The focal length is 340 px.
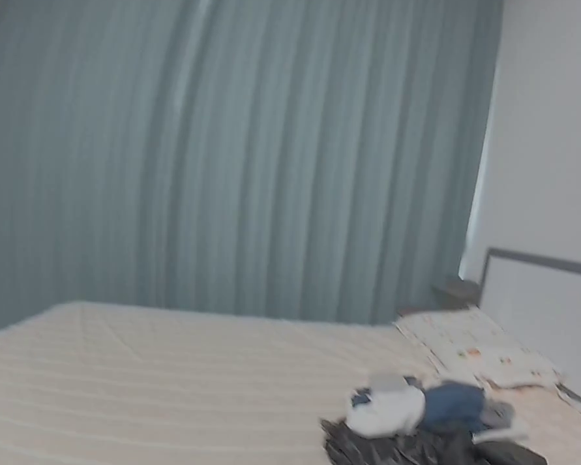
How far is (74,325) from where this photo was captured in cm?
122.6

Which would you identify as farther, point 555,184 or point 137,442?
point 555,184

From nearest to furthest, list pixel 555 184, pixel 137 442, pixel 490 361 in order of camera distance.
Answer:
pixel 137 442, pixel 490 361, pixel 555 184

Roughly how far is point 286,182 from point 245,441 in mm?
1421

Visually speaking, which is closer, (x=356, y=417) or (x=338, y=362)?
(x=356, y=417)

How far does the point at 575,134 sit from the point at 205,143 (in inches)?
67.53

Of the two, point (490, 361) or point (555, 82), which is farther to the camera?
point (555, 82)

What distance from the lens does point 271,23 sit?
1841 millimetres

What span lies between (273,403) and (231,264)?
116.7 centimetres

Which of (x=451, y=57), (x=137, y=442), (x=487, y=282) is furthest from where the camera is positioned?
(x=451, y=57)

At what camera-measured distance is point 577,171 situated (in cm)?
97.7

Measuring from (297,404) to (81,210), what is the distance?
1.735 m

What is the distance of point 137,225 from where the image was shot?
187.3 cm

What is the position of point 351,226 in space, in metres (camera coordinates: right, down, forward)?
(0.327, -0.037, 1.848)

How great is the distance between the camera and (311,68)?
6.029ft

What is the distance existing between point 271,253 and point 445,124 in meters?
1.211

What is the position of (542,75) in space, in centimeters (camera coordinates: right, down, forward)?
(109.4, -81.7, 128.7)

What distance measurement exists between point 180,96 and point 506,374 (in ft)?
6.526

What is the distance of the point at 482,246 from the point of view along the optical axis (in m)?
1.608

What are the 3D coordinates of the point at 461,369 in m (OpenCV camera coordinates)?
(0.512, 0.404, 0.875)

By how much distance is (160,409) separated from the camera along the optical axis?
2.298 ft

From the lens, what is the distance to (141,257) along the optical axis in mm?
1877

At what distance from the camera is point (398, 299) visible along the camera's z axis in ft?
6.188
